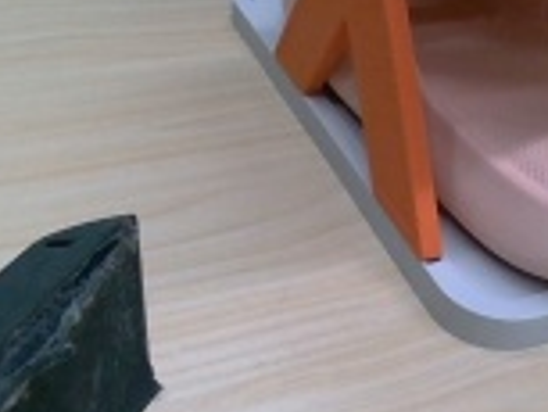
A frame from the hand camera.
What's the z-distance of the spot at pixel <48, 173> from the camera in centimeters? 28.9 centimetres
So how far away from us is the pink slipper at <521, 123> in this picture in centimeters? 24.0 centimetres
Can you tell how far the spot at pixel <73, 406> is from the camera in centimeters? 8.3 centimetres
is the spot at pixel <231, 299> closer than 16 centimetres to the camera
Yes or no? no
How far away from the viewer does the spot at pixel <266, 338> sit in centimeters? 22.3 centimetres
Depth reading at the spot at pixel <392, 331> in centimeters? 22.5 centimetres
What distance is the spot at pixel <295, 360> from the camera at in centimeters? 21.6 centimetres
The spot at pixel <542, 170> is less than 30 centimetres from camera, true? Yes or no? yes
